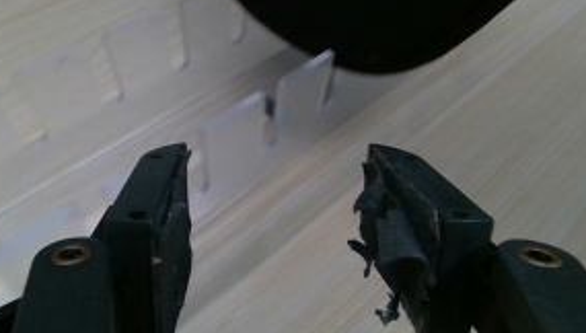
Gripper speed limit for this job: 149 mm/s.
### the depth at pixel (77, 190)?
20.8 cm

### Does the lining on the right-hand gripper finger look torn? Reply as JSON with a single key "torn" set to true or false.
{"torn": true}

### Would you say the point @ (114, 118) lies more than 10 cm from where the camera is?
yep

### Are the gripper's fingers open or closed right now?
The fingers are open, with a gap between them.

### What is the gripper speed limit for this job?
149 mm/s

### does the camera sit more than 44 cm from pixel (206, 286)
nope

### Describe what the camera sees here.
Two dark gripper fingers reach in from the bottom of the view, over a pale surface with a wood-like grain. Beyond them is a clear or whitish slotted piece that looks like plastic, and a black rounded shape is at the top edge.

